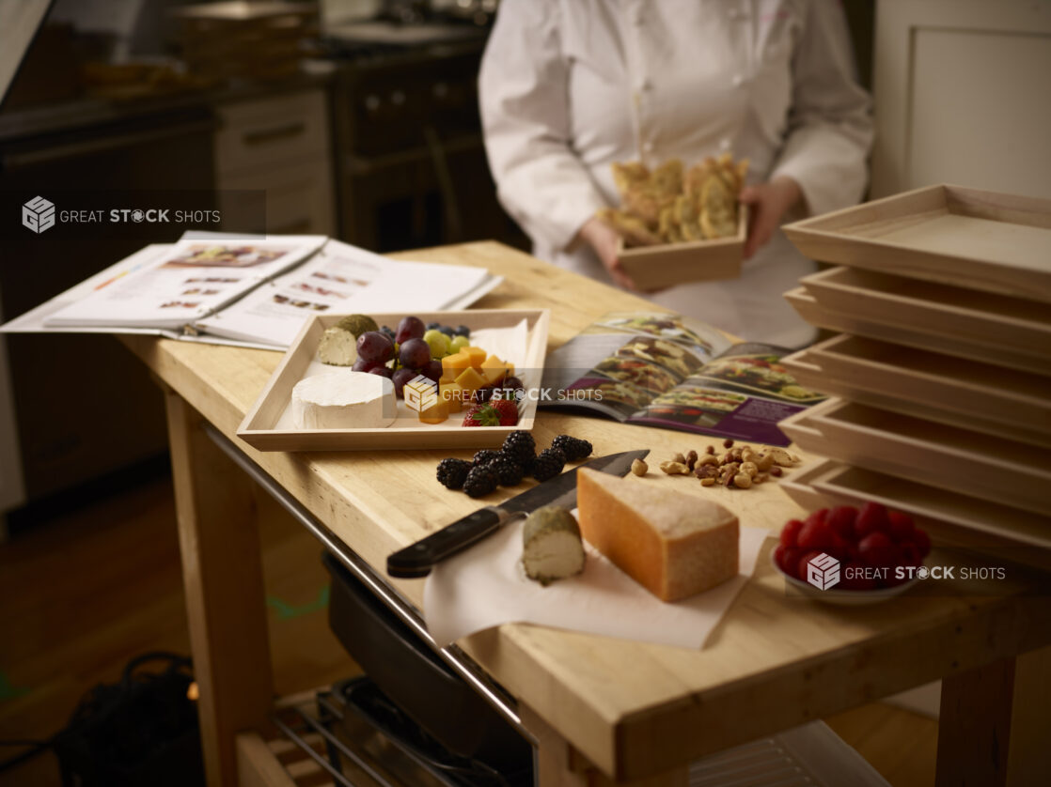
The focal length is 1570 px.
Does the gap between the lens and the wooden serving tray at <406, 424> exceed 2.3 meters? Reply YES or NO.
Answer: NO
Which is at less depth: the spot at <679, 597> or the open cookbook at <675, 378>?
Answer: spot at <679, 597>
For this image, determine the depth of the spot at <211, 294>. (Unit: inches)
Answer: 86.1
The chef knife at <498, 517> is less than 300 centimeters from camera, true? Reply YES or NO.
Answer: YES
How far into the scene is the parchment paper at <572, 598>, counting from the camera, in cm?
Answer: 146.7
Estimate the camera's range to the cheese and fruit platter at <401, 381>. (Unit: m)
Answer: 1.835
